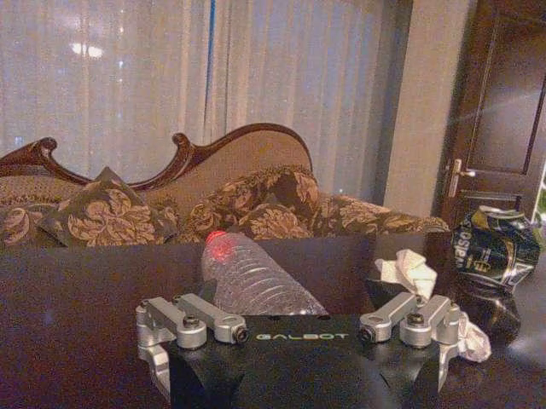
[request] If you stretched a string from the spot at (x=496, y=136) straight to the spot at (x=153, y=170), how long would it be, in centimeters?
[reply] approx. 228.0 centimeters
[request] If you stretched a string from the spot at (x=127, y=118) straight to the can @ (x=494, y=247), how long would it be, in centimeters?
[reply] approx. 215.8 centimeters
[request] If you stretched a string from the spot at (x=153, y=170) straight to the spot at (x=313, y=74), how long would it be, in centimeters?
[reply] approx. 147.0 centimeters
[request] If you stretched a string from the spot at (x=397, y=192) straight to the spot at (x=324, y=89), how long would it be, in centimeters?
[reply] approx. 103.6 centimeters
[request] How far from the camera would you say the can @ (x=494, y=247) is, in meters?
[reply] approx. 0.456 meters
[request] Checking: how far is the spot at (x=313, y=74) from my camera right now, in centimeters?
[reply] approx. 271.0 centimeters
